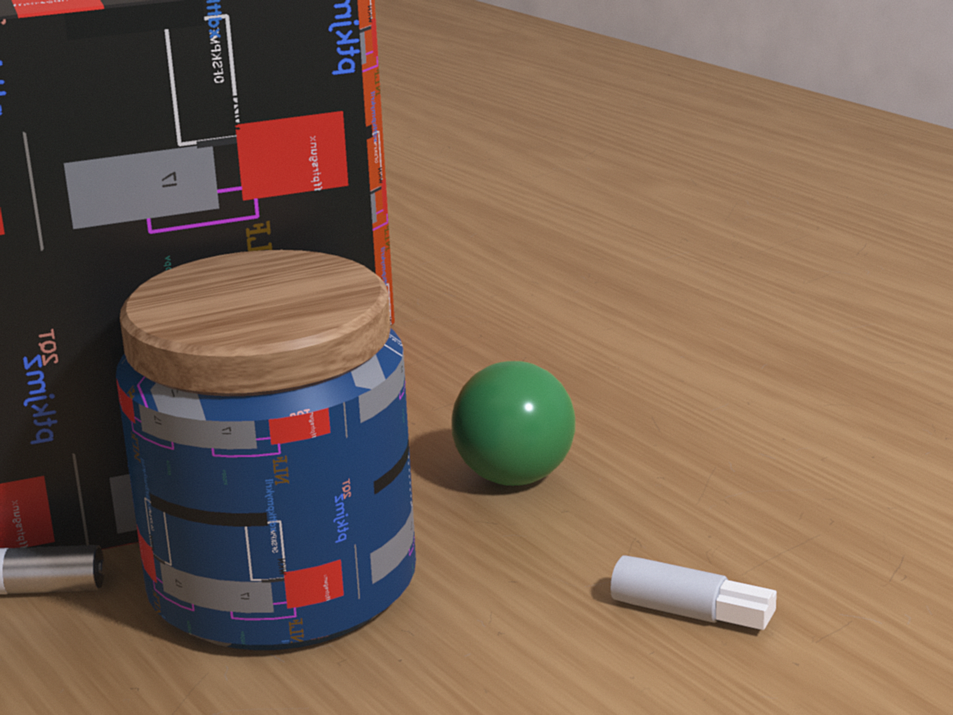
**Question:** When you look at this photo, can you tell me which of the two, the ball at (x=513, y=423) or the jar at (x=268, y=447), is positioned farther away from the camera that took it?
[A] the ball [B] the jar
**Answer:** A

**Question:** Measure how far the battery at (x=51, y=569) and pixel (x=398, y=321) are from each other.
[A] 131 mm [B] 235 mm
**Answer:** B

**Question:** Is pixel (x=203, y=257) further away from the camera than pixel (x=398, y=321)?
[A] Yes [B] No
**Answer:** B

